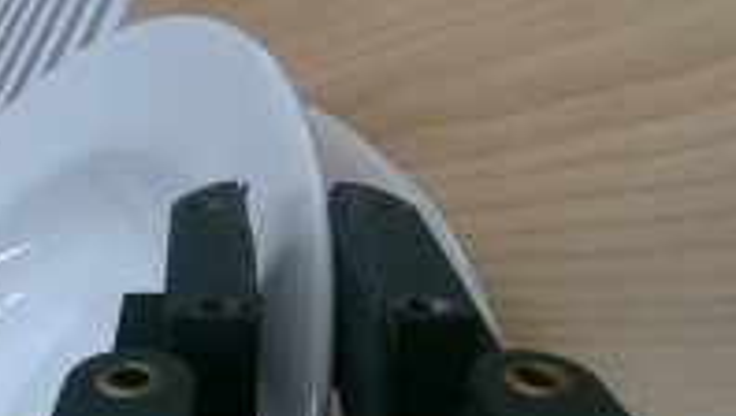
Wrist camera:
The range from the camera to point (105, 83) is 18.7cm.
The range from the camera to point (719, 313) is 15.7cm.
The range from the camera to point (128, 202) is 18.9cm.
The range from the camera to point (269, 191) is 11.7cm.
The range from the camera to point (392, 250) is 8.9cm.
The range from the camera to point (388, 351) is 7.7cm.
